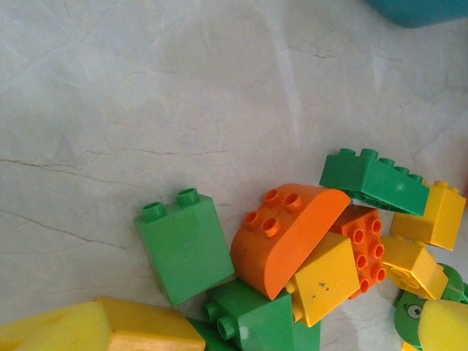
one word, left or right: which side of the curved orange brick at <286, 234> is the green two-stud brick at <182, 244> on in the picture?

left

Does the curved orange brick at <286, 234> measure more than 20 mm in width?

Yes.

